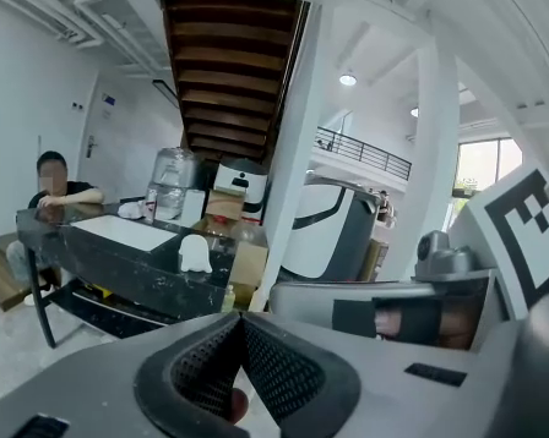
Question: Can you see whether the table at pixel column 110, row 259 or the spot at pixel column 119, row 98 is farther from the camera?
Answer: The spot at pixel column 119, row 98

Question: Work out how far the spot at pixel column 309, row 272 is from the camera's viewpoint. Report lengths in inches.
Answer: 59.8 in

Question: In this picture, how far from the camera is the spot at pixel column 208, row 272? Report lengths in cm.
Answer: 53.8 cm

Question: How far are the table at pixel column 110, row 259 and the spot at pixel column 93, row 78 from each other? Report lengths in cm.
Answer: 294.9 cm

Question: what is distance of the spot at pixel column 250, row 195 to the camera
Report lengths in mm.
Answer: 1831 mm

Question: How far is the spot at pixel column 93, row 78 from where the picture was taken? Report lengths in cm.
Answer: 141.3 cm

